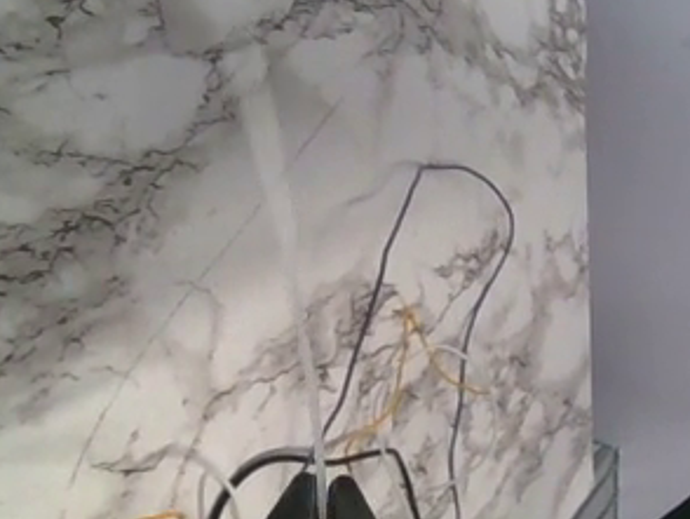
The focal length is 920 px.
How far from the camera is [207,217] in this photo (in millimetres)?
290

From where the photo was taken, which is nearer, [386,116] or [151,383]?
[151,383]

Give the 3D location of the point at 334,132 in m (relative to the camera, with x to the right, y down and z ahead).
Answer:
(-0.004, -0.047, 0.356)

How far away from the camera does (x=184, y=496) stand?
0.277m

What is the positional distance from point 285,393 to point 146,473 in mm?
74

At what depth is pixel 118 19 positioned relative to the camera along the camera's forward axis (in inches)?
10.12

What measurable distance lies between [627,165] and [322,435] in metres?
0.454

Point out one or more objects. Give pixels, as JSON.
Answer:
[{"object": "zip tie", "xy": [320, 477]}, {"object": "strands", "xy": [414, 315]}]

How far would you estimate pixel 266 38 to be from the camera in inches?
12.51

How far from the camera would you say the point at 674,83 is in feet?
2.272

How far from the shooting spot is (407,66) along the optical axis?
0.409 metres

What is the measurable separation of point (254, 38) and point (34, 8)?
93 mm

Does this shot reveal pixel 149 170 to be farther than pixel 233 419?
No

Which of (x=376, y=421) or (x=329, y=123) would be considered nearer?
(x=329, y=123)

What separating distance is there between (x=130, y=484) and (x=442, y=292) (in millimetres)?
221

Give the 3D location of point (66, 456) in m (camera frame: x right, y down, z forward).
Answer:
(-0.073, 0.052, 0.236)

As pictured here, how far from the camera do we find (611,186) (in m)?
0.725

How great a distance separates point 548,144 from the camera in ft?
1.894
